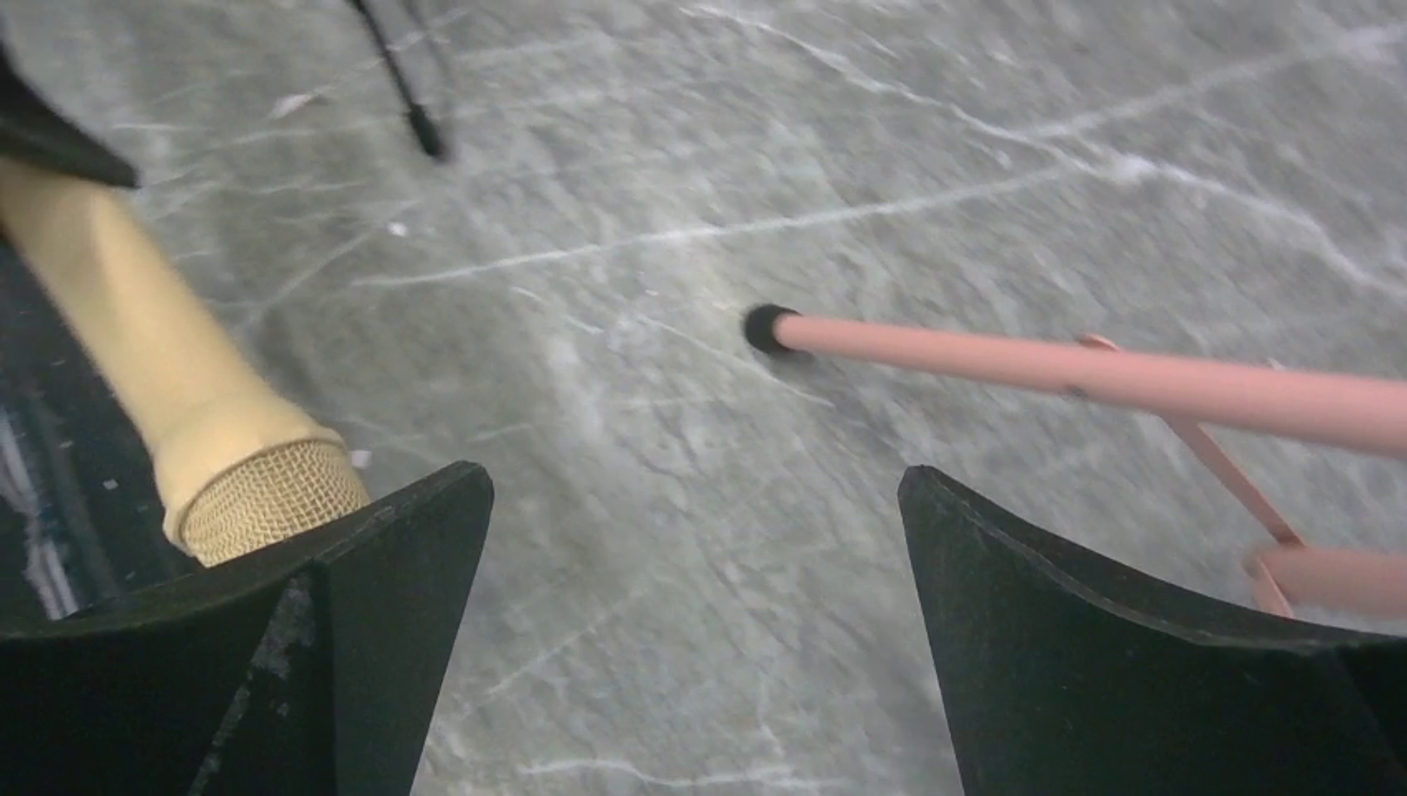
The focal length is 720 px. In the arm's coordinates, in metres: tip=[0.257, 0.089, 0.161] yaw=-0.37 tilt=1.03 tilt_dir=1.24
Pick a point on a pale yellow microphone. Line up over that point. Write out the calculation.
Pale yellow microphone: pixel (256, 473)
Going straight down, the gripper lands at: (729, 499)
Offset right in the image ≈ -0.123 m
Offset up in the image ≈ 0.004 m
Image right, in the arm's axes = (cos(yaw), sin(yaw)) = (cos(-0.37), sin(-0.37)) = (0.932, -0.362)
Image up, in the arm's axes = (-sin(yaw), cos(yaw)) = (0.362, 0.932)
Move = offset right × image right + offset up × image up = -0.123 × (0.932, -0.362) + 0.004 × (0.362, 0.932) = (-0.113, 0.048) m
New position = tip + move = (0.257, 0.089) + (-0.113, 0.048) = (0.144, 0.137) m
Length of the move = √((-0.113)² + 0.048²) = 0.123 m
Lined up before the move (within 0.02 m)? 0.123 ≥ 0.02, so no
